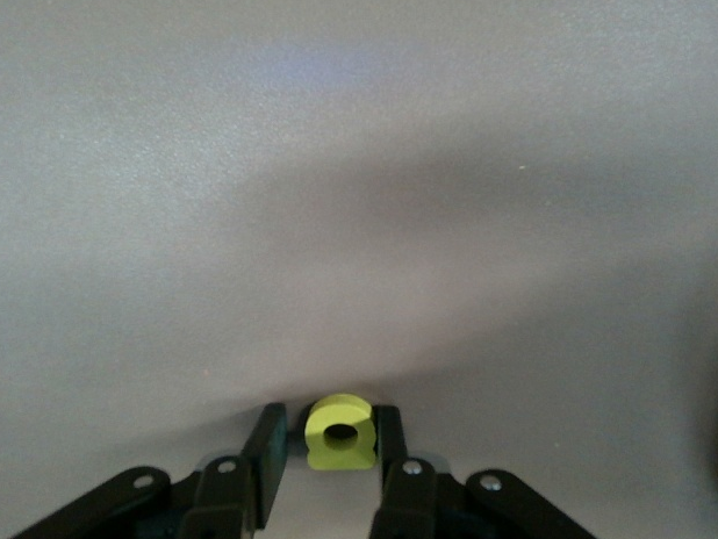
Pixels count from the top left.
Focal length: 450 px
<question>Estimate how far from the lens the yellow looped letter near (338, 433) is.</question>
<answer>~0.157m</answer>
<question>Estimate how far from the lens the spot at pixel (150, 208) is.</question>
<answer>~0.143m</answer>
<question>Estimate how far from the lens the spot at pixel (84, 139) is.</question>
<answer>~0.138m</answer>
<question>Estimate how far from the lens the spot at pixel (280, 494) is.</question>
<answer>~0.165m</answer>
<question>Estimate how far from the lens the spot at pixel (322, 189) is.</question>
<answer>~0.140m</answer>
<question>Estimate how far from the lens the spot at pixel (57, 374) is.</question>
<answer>~0.156m</answer>
